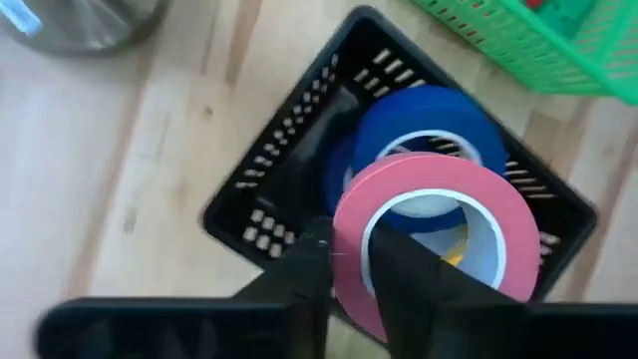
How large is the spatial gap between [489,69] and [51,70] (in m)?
0.246

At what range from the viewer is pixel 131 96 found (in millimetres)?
168

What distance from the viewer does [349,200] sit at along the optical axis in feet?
0.319

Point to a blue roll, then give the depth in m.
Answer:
(429, 126), 0.126 m

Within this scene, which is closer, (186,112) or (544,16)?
(186,112)

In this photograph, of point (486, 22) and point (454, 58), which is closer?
point (486, 22)

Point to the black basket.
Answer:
(289, 171)

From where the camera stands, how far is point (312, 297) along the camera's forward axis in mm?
60

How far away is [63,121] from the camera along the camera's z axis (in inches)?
6.44

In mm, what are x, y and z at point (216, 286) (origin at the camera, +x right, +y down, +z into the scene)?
(-60, 60, 183)

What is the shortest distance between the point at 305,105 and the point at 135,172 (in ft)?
0.326

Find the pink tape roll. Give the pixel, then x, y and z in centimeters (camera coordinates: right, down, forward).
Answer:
(438,229), at (4.4, 1.8, 12.1)

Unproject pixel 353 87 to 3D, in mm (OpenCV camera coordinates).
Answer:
(18, -52, 178)

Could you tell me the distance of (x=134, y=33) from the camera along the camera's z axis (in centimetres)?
15.5

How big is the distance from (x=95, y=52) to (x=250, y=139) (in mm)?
84

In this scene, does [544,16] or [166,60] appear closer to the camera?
[166,60]

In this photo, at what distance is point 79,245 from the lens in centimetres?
16.9

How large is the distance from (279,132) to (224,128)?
0.051 meters

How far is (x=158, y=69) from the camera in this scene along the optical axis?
0.170 meters

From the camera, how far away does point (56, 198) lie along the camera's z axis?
16.6 centimetres
